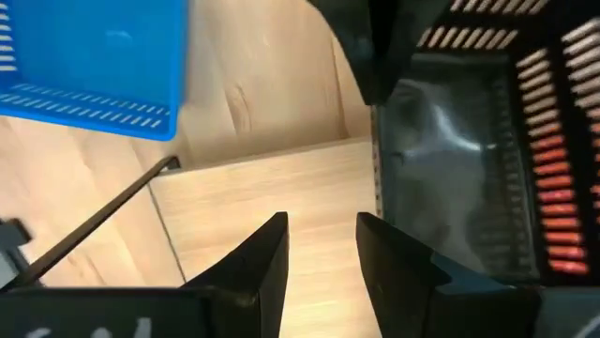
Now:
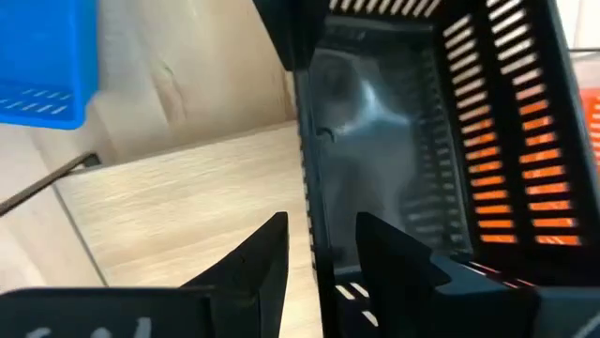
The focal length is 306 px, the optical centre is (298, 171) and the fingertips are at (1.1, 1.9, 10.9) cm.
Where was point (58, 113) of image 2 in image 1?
[156, 126]
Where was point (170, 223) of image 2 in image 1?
[239, 222]
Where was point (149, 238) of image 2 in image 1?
[220, 233]
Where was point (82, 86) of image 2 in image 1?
[175, 103]
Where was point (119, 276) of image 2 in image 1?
[193, 263]
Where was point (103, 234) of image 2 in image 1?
[183, 226]
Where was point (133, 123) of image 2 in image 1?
[208, 131]
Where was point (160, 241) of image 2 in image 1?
[229, 237]
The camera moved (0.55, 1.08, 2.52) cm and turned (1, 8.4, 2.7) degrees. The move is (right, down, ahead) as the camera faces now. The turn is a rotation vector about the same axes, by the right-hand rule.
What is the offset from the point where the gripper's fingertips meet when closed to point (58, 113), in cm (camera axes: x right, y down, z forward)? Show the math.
In image 1: (156, 126)
Lens distortion: small, but the parallax is too slight for a reliable depth
Depth ≈ 16.9 cm
Right of the camera ≈ -13.5 cm
Down from the camera ≈ -3.2 cm
Offset = (right, down, depth) − fingertips = (-13.5, -3.2, 16.9) − (1.1, 1.9, 10.9) = (-14.6, -5.1, 6.0) cm
Would the fingertips close on that exact spot? no
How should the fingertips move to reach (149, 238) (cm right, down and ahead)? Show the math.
In image 1: (220, 233)
Lens distortion: small
Corrected for the turn = (220, 233) rotated by (-1, -8.4, -2.7) degrees = (173, 247)
Parallax in x = 173 − 149 = 24 px
Pixels from centre = 173 − 298 = -125 px
Depth = (focal length × move right − pixels from centre × move ahead) ÷ parallax = (306 × 0.55 − (-125) × 2.52) ÷ 24 = (168.3 − (-315)) ÷ 24 = 483.3 ÷ 24 = 20.1 cm
Right of the camera ≈ -9.9 cm
Down from the camera ≈ 4.5 cm
Offset = (right, down, depth) − fingertips = (-9.9, 4.5, 20.1) − (1.1, 1.9, 10.9) = (-11.0, 2.6, 9.2) cm
Would the fingertips close on that exact spot? no
